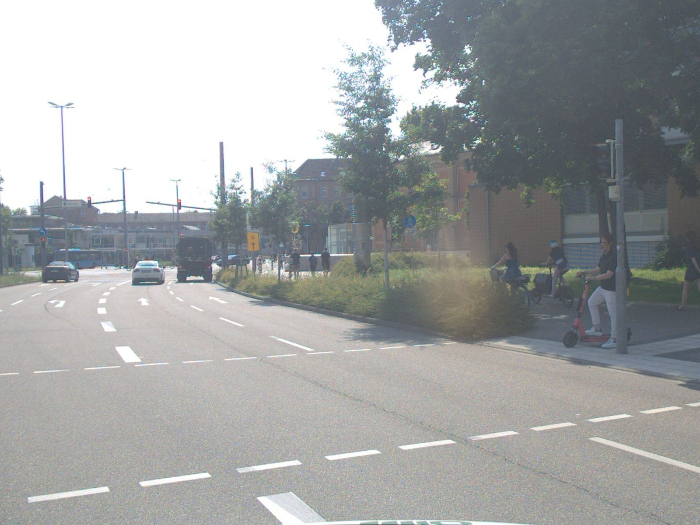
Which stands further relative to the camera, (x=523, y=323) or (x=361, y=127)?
(x=361, y=127)

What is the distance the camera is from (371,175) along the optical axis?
17903 millimetres

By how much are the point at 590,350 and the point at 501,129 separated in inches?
437

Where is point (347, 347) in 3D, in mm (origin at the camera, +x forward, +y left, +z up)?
(12859, 40, -1475)

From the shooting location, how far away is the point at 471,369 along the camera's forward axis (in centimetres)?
1006

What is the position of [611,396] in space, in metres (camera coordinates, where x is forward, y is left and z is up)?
(7.94, -2.98, -1.46)

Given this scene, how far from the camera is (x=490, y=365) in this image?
10437 millimetres

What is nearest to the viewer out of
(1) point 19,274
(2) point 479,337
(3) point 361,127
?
(2) point 479,337

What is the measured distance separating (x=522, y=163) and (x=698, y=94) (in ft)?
25.2

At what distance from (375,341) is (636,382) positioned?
589cm

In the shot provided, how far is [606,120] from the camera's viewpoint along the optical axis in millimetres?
18761

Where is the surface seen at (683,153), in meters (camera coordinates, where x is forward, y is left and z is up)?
(16.55, -7.97, 2.48)

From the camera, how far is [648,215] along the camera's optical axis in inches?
1312

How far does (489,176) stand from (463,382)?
16.3 meters

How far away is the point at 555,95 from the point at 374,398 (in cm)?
1165

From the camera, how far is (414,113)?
84.2ft

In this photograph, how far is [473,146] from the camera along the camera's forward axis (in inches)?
1049

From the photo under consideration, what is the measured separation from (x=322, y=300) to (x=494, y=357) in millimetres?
10713

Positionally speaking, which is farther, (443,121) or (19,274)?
(19,274)

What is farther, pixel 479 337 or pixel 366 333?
pixel 366 333

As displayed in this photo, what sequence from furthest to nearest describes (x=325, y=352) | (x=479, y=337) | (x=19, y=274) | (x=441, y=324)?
(x=19, y=274)
(x=441, y=324)
(x=479, y=337)
(x=325, y=352)

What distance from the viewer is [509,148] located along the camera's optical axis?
21.4m

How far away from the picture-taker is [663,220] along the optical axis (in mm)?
32596
